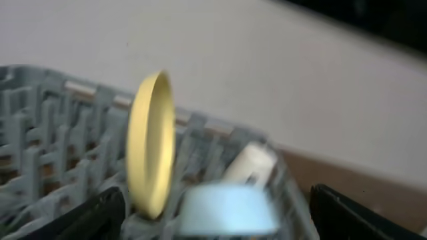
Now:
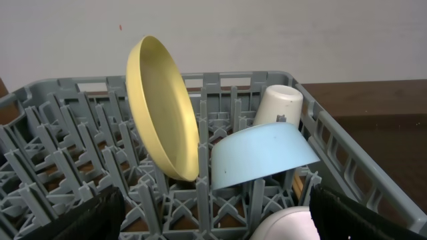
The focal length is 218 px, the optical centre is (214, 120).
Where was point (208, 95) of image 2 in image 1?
[190, 135]
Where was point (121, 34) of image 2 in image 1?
[126, 49]
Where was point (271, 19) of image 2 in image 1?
[263, 84]
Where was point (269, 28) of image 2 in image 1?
[259, 91]
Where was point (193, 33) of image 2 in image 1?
[193, 72]
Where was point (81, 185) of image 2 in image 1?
[35, 189]
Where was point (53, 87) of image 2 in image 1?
[39, 76]
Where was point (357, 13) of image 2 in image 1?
[331, 104]
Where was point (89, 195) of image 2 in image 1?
[52, 208]
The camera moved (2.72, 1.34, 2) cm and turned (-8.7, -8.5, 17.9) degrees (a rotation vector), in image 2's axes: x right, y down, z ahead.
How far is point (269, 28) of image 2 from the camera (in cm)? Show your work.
In image 1: (259, 91)
Lens distortion: small
Corrected for the turn = (259, 91) rotated by (8.7, 8.5, -17.9) degrees = (278, 36)
Shift in x = 278 - 269 = 9 px, too small to triangulate
Estimated depth ≈ 54.4 cm
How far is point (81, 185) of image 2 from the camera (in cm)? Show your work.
In image 1: (35, 189)
Lens distortion: small
Corrected for the turn = (35, 189) rotated by (8.7, 8.5, -17.9) degrees = (110, 189)
Shift in x = 110 - 81 = 29 px
Pixels from centre = 110 - 214 = -104 px
Depth = (focal length * move right - pixels from centre * move ahead) / shift = (218 * 2.72 - (-104) * 2) / 29 = (592.96 - (-208)) / 29 = 800.96 / 29 = 27.6 cm
